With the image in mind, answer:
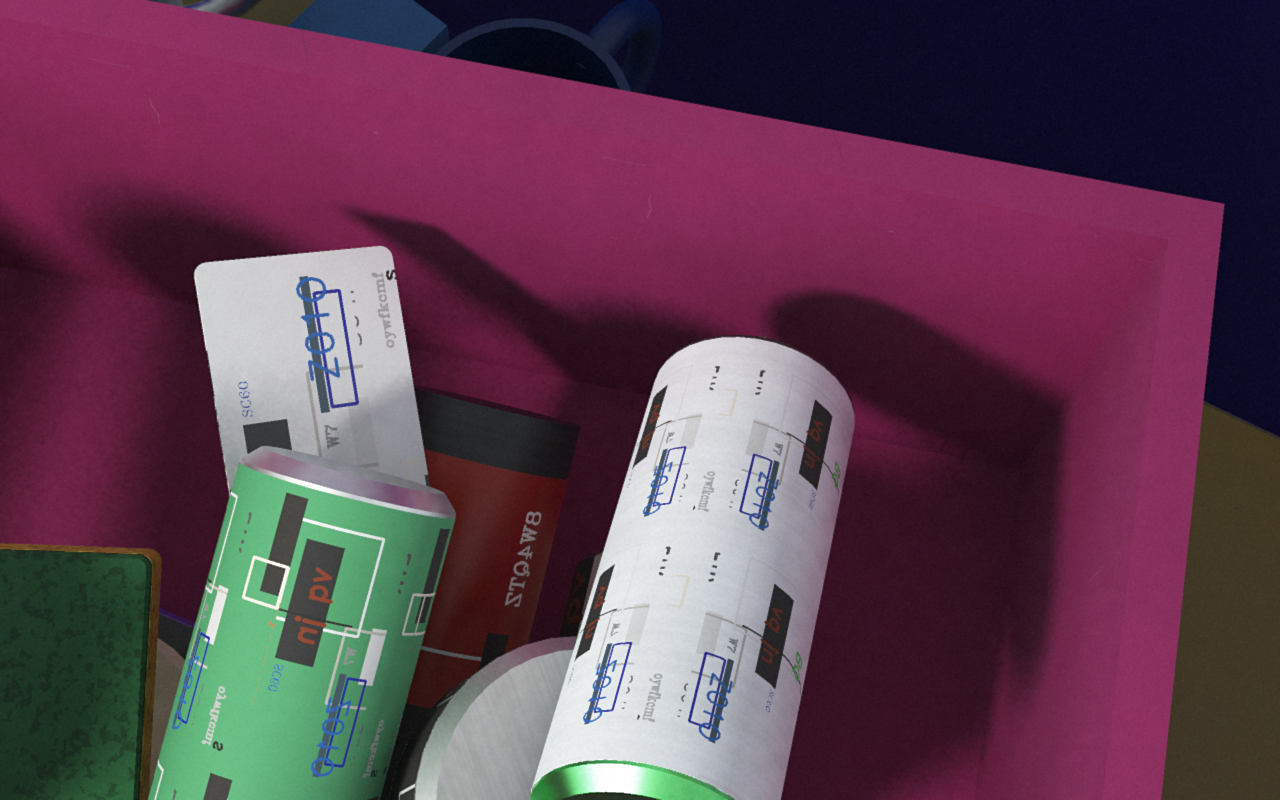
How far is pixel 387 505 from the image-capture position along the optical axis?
1.365 feet

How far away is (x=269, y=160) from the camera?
48.6 cm

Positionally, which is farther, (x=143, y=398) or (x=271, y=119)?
(x=143, y=398)

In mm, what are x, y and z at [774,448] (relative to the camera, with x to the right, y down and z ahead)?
(32, 12, 434)

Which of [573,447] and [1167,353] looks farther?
[573,447]

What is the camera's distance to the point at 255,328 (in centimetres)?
46.5

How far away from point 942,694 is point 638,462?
0.532 ft

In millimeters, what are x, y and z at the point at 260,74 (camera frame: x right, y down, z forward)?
(-92, -79, 443)

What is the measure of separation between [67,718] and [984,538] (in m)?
0.279

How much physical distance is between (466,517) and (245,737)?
0.316 ft

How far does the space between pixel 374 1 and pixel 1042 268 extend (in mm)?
268

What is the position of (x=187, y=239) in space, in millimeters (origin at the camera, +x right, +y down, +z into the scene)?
(-136, -48, 549)

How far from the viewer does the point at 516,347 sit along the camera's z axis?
0.574m

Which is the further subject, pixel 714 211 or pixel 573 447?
pixel 573 447

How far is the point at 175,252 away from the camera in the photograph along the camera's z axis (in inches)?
22.05

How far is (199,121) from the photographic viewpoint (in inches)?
18.65

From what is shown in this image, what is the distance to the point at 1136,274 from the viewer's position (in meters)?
0.444

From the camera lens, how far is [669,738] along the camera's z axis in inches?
14.91

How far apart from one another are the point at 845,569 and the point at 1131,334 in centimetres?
15.2

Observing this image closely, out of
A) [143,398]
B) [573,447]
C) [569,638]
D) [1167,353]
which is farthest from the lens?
[143,398]

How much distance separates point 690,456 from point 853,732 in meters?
0.157

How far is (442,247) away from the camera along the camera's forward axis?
1.690ft

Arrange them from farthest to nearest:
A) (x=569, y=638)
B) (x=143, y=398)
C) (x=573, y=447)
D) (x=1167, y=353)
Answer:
(x=143, y=398) → (x=573, y=447) → (x=569, y=638) → (x=1167, y=353)
